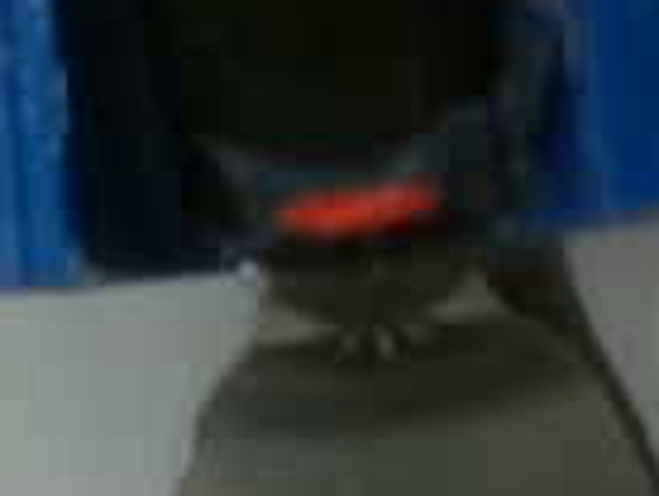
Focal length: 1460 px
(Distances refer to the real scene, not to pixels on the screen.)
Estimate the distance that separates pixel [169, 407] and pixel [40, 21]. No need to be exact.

Roughly 59mm.

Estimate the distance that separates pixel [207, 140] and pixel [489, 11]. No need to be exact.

Roughly 17mm.

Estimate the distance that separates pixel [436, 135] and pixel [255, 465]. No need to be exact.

Roughly 51mm.

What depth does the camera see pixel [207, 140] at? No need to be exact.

Roughly 83mm.

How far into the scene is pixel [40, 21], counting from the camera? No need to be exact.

Roughly 73mm.

